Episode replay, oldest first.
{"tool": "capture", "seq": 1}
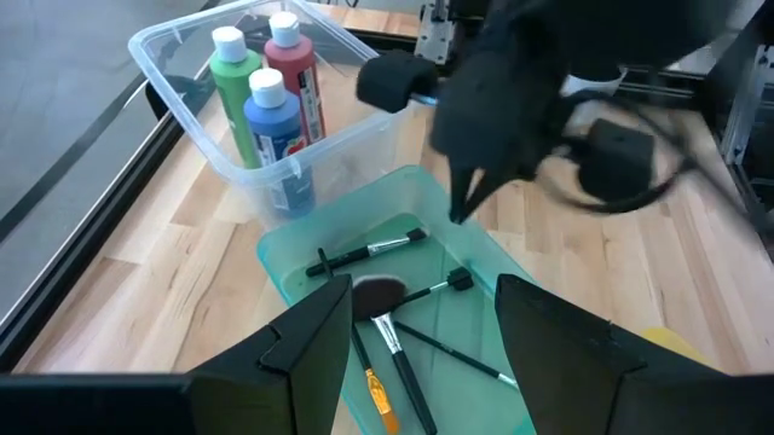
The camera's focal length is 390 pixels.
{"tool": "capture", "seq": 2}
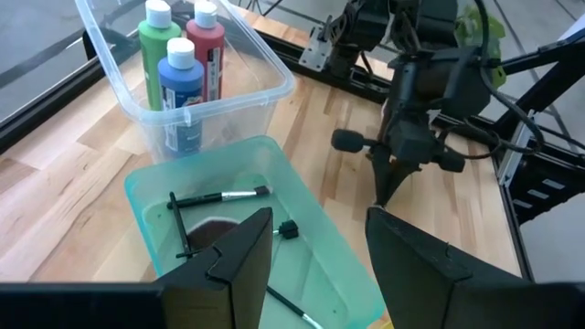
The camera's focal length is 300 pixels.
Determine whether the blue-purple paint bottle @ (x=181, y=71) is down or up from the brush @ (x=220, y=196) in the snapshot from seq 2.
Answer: up
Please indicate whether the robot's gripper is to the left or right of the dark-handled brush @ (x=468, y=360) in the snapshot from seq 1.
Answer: left
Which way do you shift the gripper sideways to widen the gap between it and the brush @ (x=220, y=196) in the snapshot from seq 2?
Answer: right
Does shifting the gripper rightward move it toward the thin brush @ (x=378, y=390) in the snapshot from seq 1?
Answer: no
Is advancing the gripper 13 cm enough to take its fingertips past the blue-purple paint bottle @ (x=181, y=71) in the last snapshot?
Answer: no
